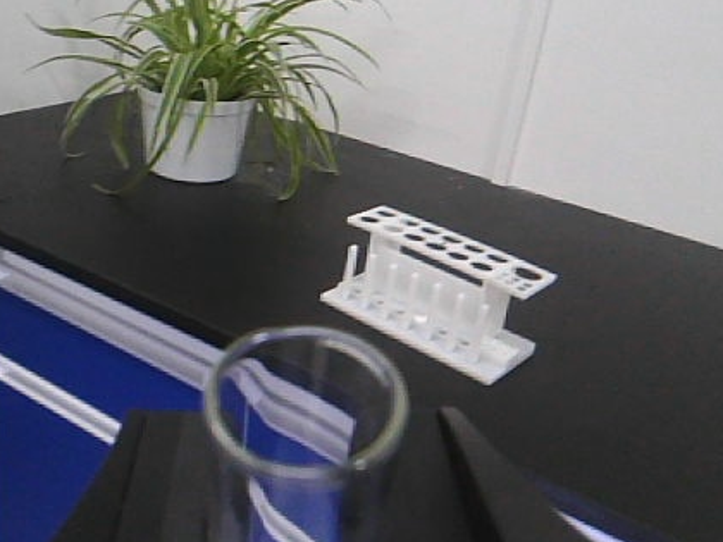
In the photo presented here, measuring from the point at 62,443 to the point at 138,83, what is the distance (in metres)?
0.517

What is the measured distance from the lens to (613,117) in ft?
4.465

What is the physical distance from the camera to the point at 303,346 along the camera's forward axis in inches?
4.12

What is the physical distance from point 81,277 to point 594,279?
656mm

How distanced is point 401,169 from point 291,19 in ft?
1.207

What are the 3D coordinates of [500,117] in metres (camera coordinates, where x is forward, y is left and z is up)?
(1.447, -0.231, 0.258)

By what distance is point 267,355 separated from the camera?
4.17 inches

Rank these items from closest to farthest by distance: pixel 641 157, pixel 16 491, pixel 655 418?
pixel 655 418 < pixel 16 491 < pixel 641 157

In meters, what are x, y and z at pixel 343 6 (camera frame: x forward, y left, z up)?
(1.517, 0.033, 0.477)

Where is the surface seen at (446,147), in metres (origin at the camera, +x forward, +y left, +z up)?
(1.511, -0.149, 0.219)

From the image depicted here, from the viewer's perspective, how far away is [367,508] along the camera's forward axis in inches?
3.46

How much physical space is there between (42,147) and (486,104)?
2.393 ft

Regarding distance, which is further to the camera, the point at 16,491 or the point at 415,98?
the point at 415,98

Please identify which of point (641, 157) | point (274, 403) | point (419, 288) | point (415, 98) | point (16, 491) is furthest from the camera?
point (415, 98)

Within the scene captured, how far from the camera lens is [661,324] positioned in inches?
41.82

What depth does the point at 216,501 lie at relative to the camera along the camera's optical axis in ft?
0.304

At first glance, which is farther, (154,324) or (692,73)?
(692,73)

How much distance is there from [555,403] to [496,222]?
0.475m

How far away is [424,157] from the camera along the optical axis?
153.6cm

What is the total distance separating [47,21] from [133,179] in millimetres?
404

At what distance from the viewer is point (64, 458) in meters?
1.137

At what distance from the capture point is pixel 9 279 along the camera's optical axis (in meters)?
1.077

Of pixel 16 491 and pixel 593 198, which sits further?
pixel 593 198
